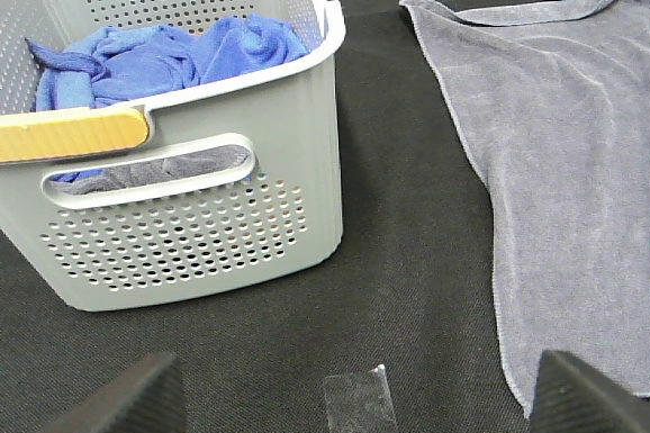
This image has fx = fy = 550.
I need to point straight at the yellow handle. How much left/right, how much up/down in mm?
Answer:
left by 148 mm, then up by 24 mm
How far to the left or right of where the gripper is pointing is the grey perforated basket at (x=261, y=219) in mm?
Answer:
left by 63 mm
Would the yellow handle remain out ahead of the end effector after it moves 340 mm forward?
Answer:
no
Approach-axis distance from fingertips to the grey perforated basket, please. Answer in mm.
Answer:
267 mm
